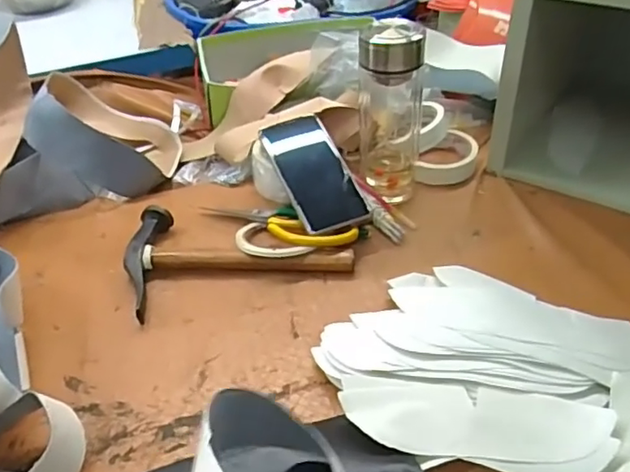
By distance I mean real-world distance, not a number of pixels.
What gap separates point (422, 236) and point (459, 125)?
0.757ft

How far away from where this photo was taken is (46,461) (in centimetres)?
42.7

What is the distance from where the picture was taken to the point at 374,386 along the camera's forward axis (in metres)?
0.464

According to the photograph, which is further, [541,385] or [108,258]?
[108,258]

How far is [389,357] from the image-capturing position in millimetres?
493

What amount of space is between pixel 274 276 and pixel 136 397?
0.181 metres

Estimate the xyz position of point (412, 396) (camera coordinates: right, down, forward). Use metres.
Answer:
(0.077, 0.126, 0.461)

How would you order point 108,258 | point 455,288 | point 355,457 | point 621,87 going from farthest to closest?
point 621,87, point 108,258, point 455,288, point 355,457

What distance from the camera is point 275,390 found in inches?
19.69

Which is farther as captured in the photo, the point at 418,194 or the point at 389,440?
the point at 418,194

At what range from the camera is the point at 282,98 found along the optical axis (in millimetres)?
779

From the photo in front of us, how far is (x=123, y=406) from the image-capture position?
0.497 m

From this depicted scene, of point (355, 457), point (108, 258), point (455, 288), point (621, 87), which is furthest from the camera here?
point (621, 87)

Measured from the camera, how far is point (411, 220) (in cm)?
66.0

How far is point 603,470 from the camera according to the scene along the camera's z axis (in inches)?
16.49

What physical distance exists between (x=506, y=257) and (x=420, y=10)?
0.618 meters

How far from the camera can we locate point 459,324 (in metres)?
0.498

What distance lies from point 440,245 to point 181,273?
0.278 m

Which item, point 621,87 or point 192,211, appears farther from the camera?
point 621,87

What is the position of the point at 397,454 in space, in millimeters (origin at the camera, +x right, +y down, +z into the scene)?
(61, 162, 432)

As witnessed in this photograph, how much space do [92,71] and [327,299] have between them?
0.542 m

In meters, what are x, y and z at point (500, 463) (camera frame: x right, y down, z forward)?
(0.137, 0.168, 0.430)

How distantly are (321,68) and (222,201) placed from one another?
0.217 meters
